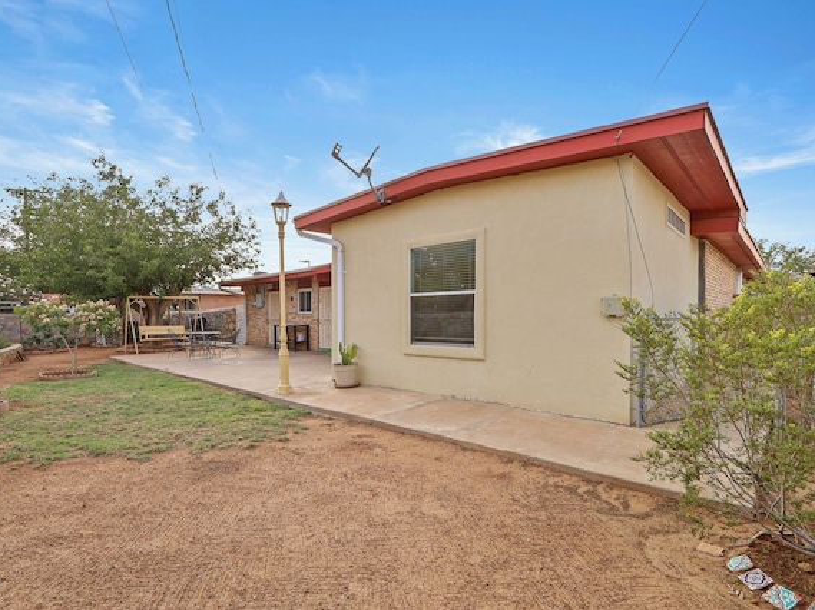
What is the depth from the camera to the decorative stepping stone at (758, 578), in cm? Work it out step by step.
Edges: (737, 577), (774, 582)
Actual size across the view: about 16.7 cm
Size in pixels = sqrt((774 - 737)^2 + (582 - 577)^2) = 37 px
Focal length: about 430 px
Distance from the camera = focal length * actual size / size in pixels = 430 * 16.7 / 37 = 194.1 cm
